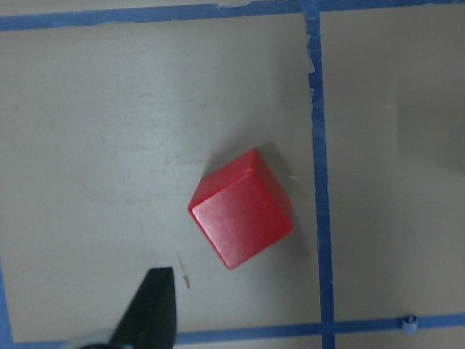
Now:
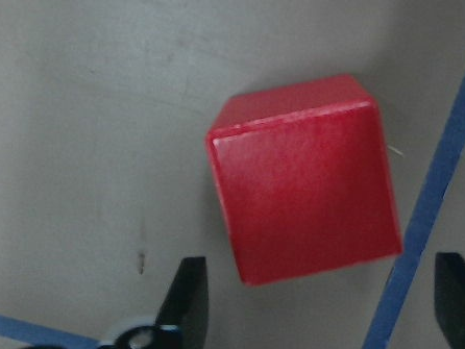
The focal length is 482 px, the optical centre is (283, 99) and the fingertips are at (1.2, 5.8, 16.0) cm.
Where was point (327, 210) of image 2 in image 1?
[249, 221]
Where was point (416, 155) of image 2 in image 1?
[304, 176]
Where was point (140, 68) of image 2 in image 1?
[151, 182]
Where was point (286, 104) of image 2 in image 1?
[221, 179]
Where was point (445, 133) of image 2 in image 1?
[314, 160]
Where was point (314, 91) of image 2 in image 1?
[234, 166]
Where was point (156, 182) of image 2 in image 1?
[180, 237]
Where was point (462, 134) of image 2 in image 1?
[323, 157]
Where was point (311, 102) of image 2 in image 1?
[230, 175]
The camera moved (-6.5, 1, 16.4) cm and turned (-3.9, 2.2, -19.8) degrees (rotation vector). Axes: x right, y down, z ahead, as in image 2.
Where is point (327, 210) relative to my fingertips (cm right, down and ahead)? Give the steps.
Match in image 1: (249, 221)
Lens distortion: small
Corrected for the turn = (249, 221) rotated by (3.9, -2.2, 19.8) degrees = (198, 166)
Shift in x = 198 - 327 = -129 px
Pixels from centre = 198 - 283 = -85 px
Depth = (focal length * move right - pixels from centre * move ahead) / shift = (482 * (-6.5) - (-85) * 16.4) / (-129) = (-3133 - (-1394)) / (-129) = -1739 / (-129) = 13.5 cm
Right of the camera = (x - centre x) * depth / focal length = (327 - 283) * 13.5 / 482 = 1.2 cm
Down from the camera = (y - centre y) * depth / focal length = (210 - 99) * 13.5 / 482 = 3.1 cm
Offset = (right, down, depth) - fingertips = (1.2, 3.1, 13.5) - (1.2, 5.8, 16.0) = (0.0, -2.7, -2.5) cm
Between the fingers? no
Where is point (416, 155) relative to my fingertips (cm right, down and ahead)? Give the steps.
Match in image 1: (304, 176)
Lens distortion: small
Corrected for the turn = (304, 176) rotated by (3.9, -2.2, 19.8) degrees = (264, 143)
Shift in x = 264 - 416 = -152 px
Pixels from centre = 264 - 283 = -19 px
Depth = (focal length * move right - pixels from centre * move ahead) / shift = (482 * (-6.5) - (-19) * 16.4) / (-152) = (-3133 - (-311.6)) / (-152) = -2821.4 / (-152) = 18.6 cm
Right of the camera = (x - centre x) * depth / focal length = (416 - 283) * 18.6 / 482 = 5.1 cm
Down from the camera = (y - centre y) * depth / focal length = (155 - 99) * 18.6 / 482 = 2.2 cm
Offset = (right, down, depth) - fingertips = (5.1, 2.2, 18.6) - (1.2, 5.8, 16.0) = (3.9, -3.6, 2.6) cm
Between the fingers? no
